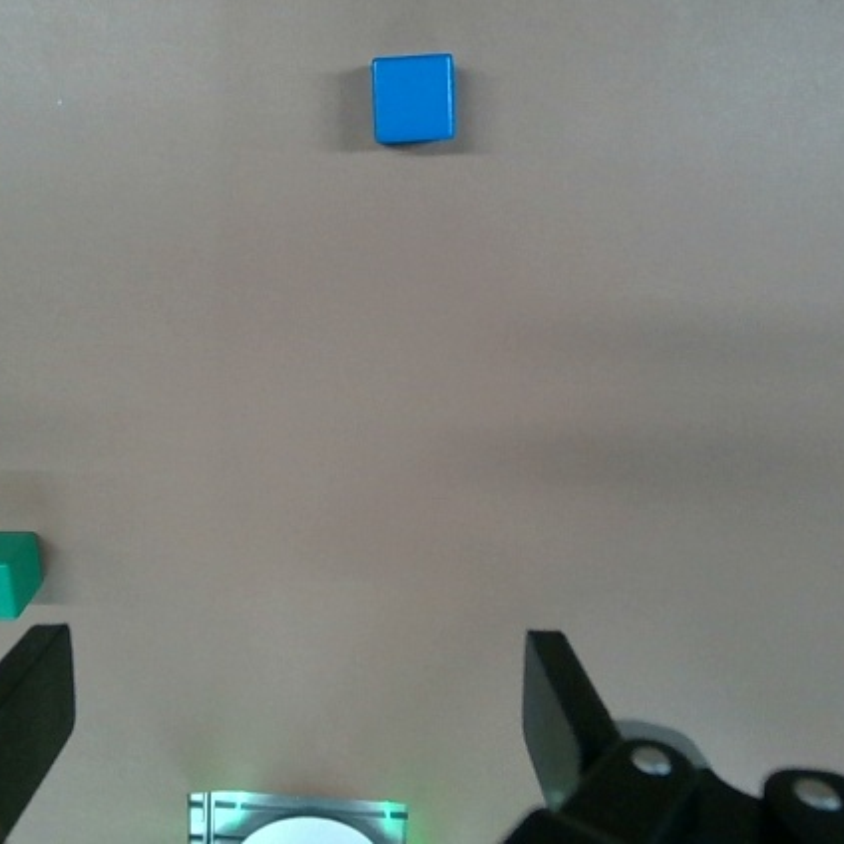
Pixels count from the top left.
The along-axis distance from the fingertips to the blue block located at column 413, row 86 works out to 32.7 centimetres.
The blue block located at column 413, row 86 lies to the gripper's right.
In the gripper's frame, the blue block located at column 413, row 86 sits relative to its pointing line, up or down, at 19.5 centimetres up.
